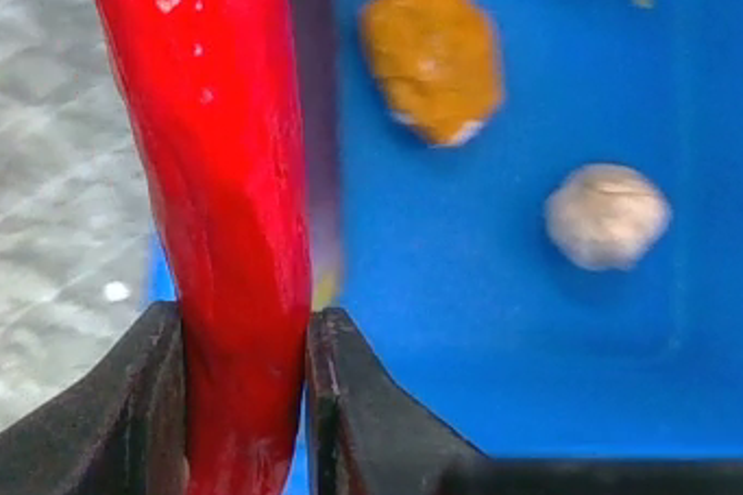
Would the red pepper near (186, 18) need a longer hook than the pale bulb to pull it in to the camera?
no

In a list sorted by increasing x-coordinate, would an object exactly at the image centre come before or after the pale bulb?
before

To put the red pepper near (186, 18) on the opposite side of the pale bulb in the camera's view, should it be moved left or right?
right

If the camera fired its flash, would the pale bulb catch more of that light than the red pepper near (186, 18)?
no

